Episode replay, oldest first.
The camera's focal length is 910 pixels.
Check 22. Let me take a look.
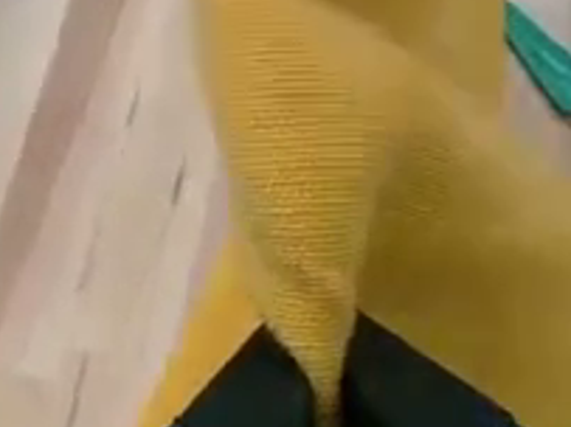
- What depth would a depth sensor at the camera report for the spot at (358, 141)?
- I'd say 93 millimetres.
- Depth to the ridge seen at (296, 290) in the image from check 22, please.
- It's about 85 millimetres away.
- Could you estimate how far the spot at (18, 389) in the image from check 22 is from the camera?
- 347 millimetres or so.
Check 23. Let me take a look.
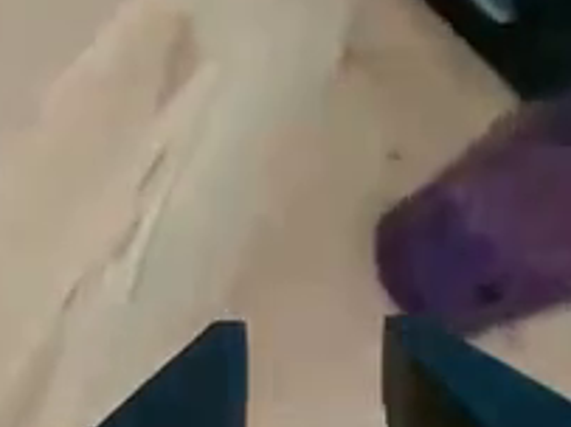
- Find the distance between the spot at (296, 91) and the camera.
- 378 millimetres from the camera.
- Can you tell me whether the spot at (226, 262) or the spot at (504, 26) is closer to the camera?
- The spot at (226, 262) is nearer.
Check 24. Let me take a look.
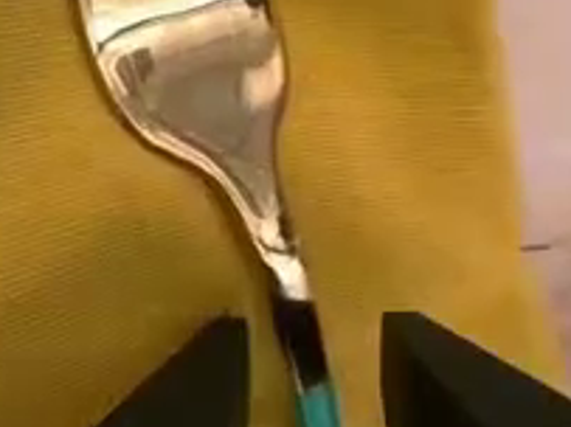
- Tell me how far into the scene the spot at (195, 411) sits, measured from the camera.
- Looks like 77 millimetres.
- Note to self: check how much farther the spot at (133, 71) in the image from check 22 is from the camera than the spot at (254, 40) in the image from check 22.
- About 305 millimetres further away.
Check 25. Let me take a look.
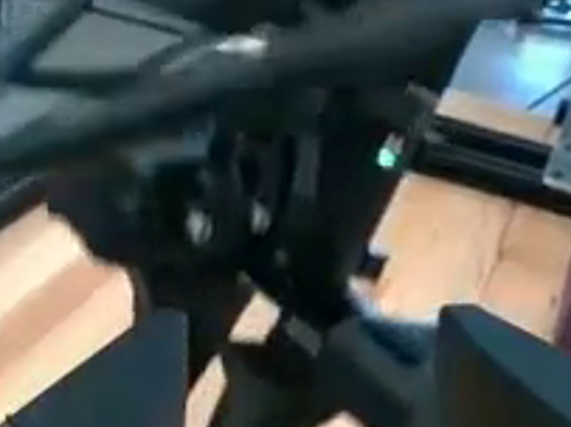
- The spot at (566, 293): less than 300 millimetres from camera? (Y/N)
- N
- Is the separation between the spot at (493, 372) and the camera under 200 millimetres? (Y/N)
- Y
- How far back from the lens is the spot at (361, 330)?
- 245 millimetres, roughly.
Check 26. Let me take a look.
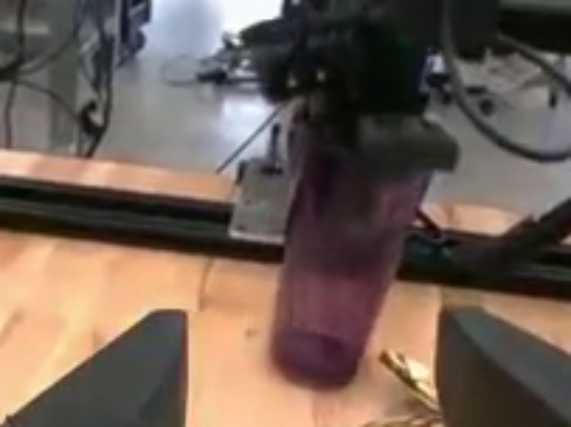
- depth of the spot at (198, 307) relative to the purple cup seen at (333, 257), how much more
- 125 millimetres farther.
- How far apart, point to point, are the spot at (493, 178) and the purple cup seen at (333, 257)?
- Best guess: 2665 millimetres.
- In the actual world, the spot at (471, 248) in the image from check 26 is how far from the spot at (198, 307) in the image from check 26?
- Estimated: 237 millimetres.
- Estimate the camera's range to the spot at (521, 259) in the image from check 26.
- Roughly 760 millimetres.
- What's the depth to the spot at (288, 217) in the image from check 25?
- About 264 millimetres from the camera.
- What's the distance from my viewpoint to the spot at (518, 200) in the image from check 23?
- 319 millimetres or so.
